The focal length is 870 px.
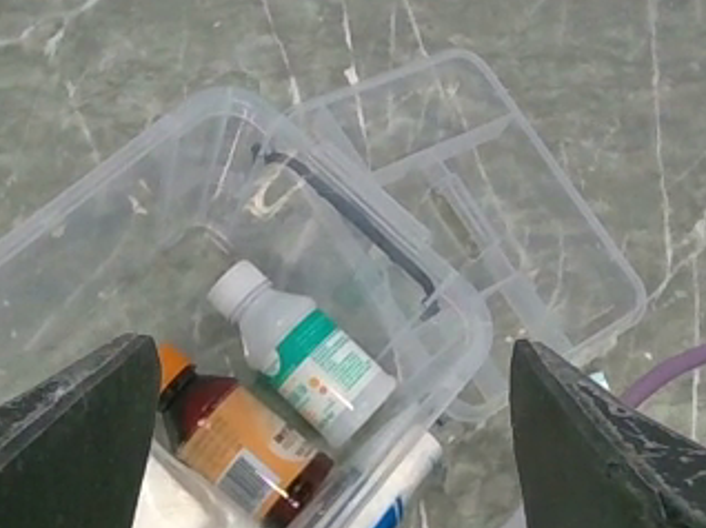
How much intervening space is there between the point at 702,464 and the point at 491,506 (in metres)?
0.377

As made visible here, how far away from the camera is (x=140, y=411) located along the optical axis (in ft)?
0.508

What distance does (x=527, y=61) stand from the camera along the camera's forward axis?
600mm

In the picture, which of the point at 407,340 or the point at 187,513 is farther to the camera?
the point at 407,340

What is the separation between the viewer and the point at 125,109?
0.495 m

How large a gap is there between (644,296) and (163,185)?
311 mm

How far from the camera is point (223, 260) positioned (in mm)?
474

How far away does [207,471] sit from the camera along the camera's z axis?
1.283ft

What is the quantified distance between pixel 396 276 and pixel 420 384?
6.6cm

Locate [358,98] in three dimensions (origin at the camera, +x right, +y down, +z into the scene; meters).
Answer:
(0.004, -0.103, 0.542)

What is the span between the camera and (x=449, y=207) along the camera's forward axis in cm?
53.0

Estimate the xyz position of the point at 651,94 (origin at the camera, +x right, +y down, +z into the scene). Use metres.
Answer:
(0.216, -0.122, 0.621)

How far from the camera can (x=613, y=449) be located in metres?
0.106

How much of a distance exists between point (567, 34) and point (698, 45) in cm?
11.6

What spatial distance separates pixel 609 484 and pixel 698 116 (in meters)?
0.584

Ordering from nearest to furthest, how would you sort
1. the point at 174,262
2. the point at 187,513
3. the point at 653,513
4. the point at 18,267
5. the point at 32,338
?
the point at 653,513 < the point at 18,267 < the point at 187,513 < the point at 32,338 < the point at 174,262

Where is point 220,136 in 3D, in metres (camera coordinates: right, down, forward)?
(-0.059, -0.058, 0.393)

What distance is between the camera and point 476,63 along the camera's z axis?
1.906 ft

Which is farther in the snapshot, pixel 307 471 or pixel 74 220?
pixel 307 471

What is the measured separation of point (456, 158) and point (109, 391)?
429mm

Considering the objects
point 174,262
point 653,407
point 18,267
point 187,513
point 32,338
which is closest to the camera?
point 18,267

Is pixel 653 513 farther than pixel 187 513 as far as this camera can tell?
No

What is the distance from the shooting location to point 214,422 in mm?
390
